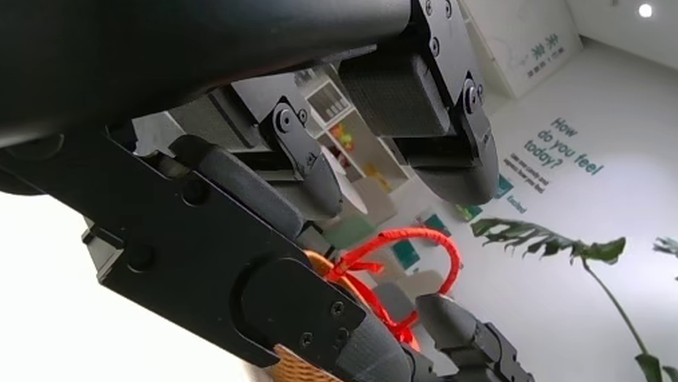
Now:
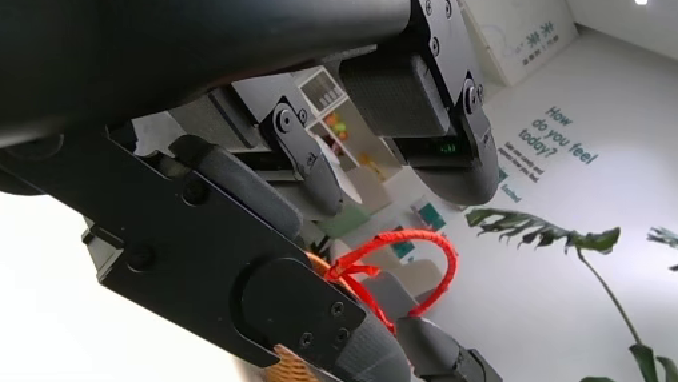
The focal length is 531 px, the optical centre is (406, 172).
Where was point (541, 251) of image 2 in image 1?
[546, 261]
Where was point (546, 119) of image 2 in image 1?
[551, 130]
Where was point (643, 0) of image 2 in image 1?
[648, 12]
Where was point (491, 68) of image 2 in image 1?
[497, 80]
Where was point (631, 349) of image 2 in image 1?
[638, 359]
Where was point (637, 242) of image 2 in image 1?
[642, 251]
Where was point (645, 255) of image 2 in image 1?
[651, 265]
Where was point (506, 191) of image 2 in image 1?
[511, 202]
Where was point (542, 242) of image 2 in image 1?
[547, 252]
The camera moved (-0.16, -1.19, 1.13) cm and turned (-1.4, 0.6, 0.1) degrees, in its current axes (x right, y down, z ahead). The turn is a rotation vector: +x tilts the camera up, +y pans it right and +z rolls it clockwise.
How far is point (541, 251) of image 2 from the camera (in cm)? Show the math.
In image 1: (546, 261)
Lens distortion: small
Without the rotation = (546, 261) rotated by (1.4, -0.6, -0.1) degrees = (540, 247)
Parallax in y = 247 - 251 = -4 px, too small to triangulate
Estimated depth ≈ 307.3 cm
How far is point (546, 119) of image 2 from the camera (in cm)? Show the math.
In image 1: (551, 130)
Lens distortion: small
Without the rotation = (551, 130) rotated by (1.4, -0.6, -0.1) degrees = (545, 117)
Parallax in y = 117 - 119 = -2 px, too small to triangulate
Estimated depth ≈ 373.6 cm
